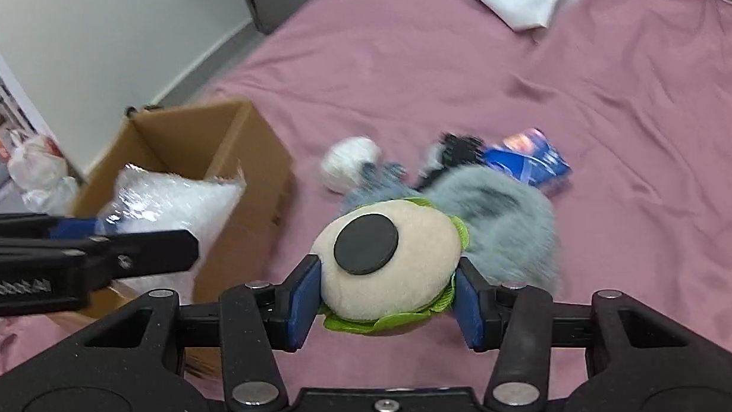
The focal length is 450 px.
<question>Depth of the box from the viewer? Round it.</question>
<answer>about 0.39 metres</answer>
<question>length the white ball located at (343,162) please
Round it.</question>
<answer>about 0.05 metres</answer>
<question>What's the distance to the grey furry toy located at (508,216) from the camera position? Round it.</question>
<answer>about 0.24 metres</answer>
